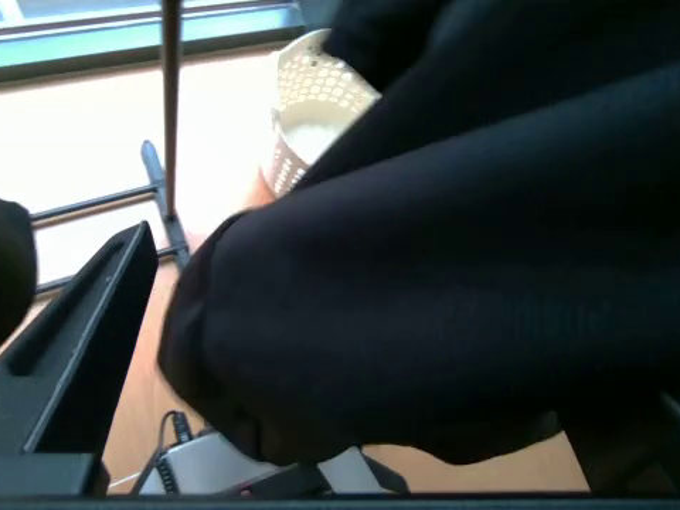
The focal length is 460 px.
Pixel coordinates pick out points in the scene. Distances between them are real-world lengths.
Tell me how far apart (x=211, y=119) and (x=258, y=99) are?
0.153m

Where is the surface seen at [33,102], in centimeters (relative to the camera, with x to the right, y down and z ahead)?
(-74.3, -37.1, 104.9)

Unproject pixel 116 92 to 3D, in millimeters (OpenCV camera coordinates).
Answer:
(-569, -416, 1129)

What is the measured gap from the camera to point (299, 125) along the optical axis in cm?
124.8

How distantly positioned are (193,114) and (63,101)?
0.316m

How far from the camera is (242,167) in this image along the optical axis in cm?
119.4

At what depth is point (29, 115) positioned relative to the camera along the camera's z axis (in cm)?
103.8

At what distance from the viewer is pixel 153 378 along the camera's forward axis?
0.993 meters

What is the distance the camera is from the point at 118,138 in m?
1.099

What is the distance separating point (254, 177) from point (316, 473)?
0.727 metres

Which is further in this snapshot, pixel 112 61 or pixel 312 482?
pixel 112 61

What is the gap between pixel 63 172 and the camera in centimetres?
103.2

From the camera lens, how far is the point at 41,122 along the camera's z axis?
1.045 m

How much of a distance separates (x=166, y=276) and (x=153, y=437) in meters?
0.355

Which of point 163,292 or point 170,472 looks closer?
point 170,472

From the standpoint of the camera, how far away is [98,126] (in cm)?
108.8

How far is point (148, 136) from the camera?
3.692 feet

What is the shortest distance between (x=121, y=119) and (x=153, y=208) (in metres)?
0.253

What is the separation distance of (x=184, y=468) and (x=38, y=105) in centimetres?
91.4

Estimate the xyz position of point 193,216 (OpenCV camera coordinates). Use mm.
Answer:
(-362, -96, 1112)
